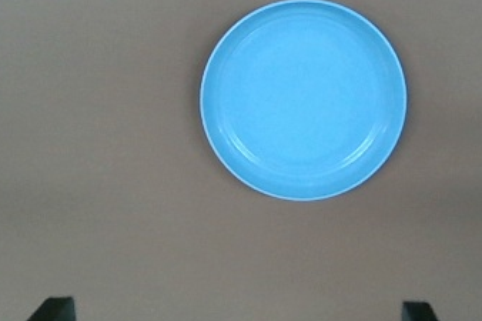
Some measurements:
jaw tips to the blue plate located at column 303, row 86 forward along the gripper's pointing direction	15.3 in
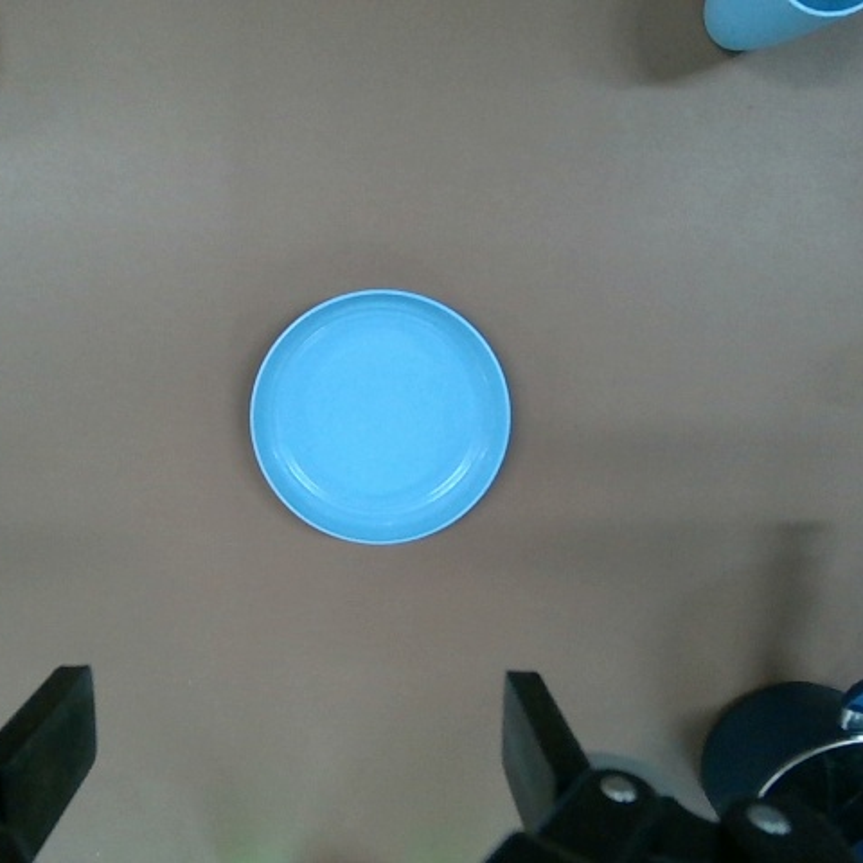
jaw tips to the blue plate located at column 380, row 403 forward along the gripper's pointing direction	15.3 in
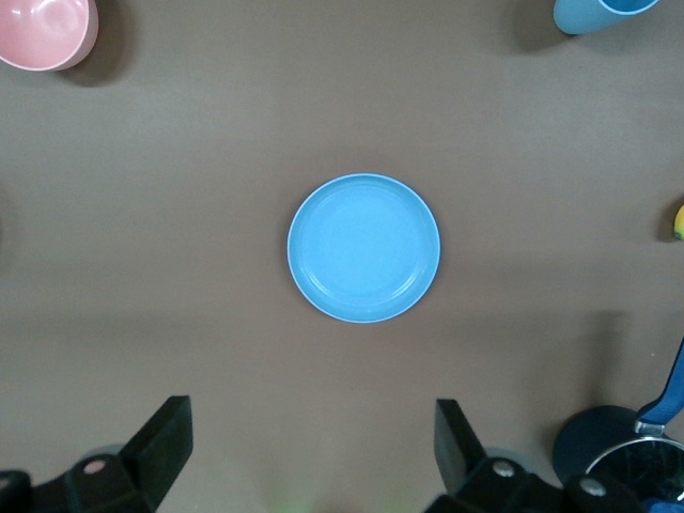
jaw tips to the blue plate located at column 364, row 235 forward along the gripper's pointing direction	15.5 in
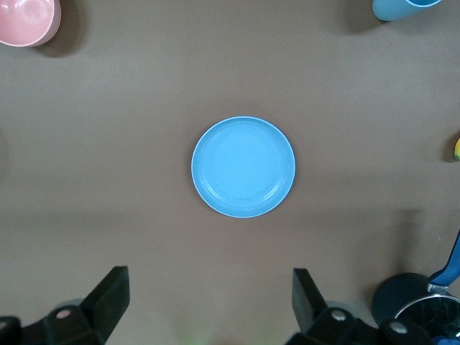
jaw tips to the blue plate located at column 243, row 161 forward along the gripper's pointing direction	15.3 in
